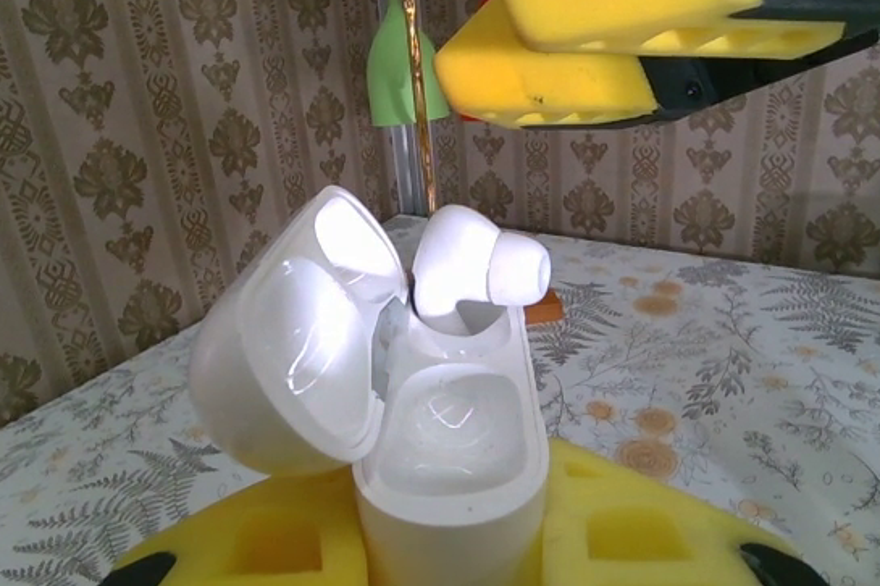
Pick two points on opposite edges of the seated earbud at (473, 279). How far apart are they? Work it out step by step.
Real size ~ 1.9 cm
Endpoints: (417, 252), (526, 304)
Apparent size = sqrt((526 - 417)**2 + (304 - 252)**2) = 121 px
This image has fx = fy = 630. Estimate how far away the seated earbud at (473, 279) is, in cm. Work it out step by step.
Depth = focal length * real size / apparent size = 630 * 1.9 / 121 = 9.9 cm
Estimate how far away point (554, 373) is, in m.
0.50
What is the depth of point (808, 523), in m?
0.35
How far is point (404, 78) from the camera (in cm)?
61.8
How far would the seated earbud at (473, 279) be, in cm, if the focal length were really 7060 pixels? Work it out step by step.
Depth = focal length * real size / apparent size = 7060 * 1.9 / 121 = 110.9 cm
